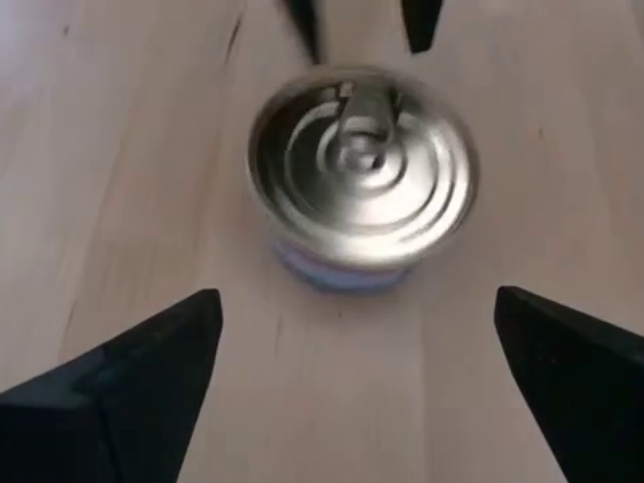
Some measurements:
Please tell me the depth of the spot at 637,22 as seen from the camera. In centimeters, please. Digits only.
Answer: 26.8
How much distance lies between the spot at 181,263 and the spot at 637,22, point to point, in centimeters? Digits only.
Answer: 30.2
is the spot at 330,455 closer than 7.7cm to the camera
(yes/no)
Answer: no
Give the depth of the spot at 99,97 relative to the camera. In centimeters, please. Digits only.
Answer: 20.8
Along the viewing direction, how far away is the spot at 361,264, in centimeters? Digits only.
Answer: 14.9
